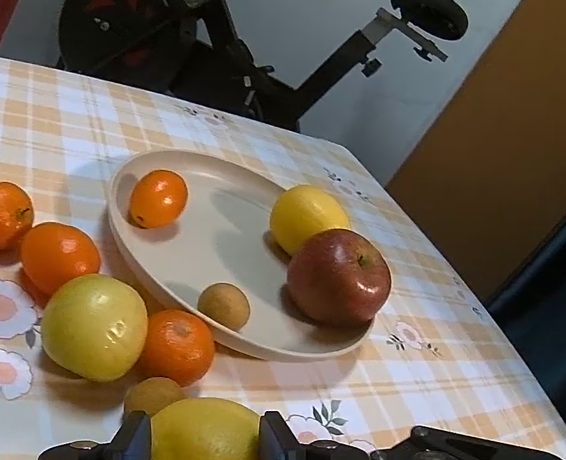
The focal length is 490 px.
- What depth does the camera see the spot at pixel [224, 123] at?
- I'd estimate 54.4 cm.
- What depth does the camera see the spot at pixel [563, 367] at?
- I'd estimate 63.3 cm.
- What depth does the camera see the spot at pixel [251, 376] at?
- I'd estimate 25.9 cm.
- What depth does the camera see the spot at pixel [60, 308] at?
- I'd estimate 17.8 cm.
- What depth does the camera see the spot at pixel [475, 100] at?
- I'd estimate 85.1 cm.
